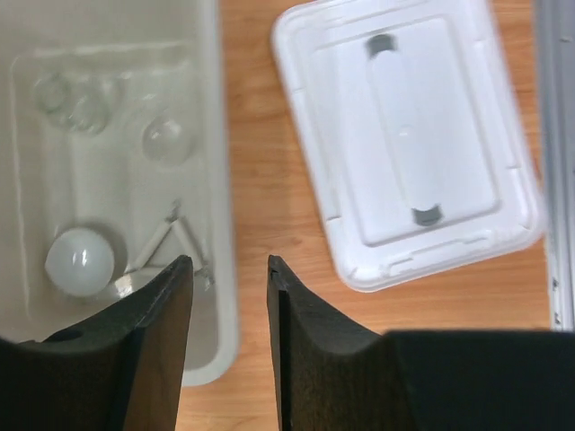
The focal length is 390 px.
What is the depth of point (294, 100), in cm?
39.3
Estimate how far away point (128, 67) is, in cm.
38.6
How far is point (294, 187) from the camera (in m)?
0.398
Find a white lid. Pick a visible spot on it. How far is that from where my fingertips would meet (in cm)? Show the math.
Where the fingertips would meet: at (229, 264), depth ≈ 14.9 cm
White lid: at (393, 65), depth ≈ 39.6 cm
Forward = object depth - fingertip depth = 39.6 - 14.9 = 24.7 cm
Right of the fingertips ≈ 15.8 cm
Down from the fingertips ≈ -17.2 cm
Straight-line distance = √(forward² + right² + down²) = √(24.7² + 15.8² + (-17.2)²) = 34.0 cm
